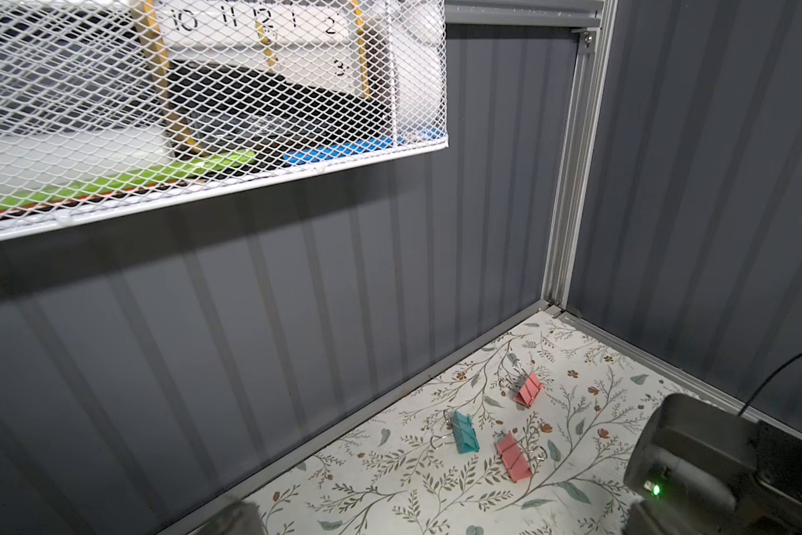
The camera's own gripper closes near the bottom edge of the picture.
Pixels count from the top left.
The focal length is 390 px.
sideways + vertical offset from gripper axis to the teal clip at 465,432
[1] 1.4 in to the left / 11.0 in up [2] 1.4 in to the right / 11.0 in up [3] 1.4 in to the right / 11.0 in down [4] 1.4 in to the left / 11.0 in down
[3]

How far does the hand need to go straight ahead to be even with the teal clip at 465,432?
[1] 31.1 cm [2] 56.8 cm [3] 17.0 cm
[1]

